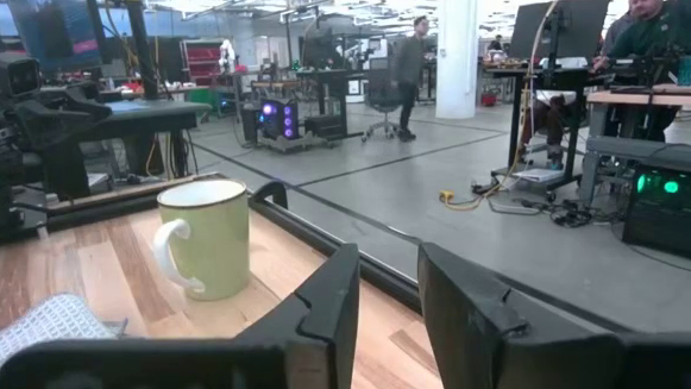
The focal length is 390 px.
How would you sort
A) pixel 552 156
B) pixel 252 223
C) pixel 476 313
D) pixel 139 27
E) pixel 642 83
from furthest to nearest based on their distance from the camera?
1. pixel 552 156
2. pixel 642 83
3. pixel 139 27
4. pixel 252 223
5. pixel 476 313

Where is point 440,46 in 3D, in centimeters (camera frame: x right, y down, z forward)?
(126.8, -196.3, 509.2)

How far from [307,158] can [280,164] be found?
0.330m

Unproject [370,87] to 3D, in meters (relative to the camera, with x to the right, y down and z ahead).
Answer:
(0.328, -1.398, 5.032)

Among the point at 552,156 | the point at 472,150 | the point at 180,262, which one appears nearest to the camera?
the point at 180,262

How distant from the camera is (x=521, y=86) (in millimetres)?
2859

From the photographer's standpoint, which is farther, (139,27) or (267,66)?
(267,66)

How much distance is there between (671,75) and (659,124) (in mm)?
288

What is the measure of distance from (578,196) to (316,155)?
105.89 inches

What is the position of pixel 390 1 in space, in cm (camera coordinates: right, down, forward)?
(63.8, -271.2, 538.2)

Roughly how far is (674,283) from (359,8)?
4893 millimetres

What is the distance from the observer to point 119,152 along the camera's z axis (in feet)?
11.801

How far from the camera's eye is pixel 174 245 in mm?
409

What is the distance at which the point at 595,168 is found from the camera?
2.496 meters

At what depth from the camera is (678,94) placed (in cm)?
198.5

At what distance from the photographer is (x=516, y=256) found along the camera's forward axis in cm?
212.8

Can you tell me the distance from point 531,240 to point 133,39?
2230 millimetres

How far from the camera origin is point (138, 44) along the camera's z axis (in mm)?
1378

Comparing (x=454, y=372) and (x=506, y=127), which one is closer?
(x=454, y=372)

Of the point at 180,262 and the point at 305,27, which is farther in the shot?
the point at 305,27

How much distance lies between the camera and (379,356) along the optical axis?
1.133ft

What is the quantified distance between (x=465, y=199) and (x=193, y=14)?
440.5 cm

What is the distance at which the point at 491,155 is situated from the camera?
4060 mm
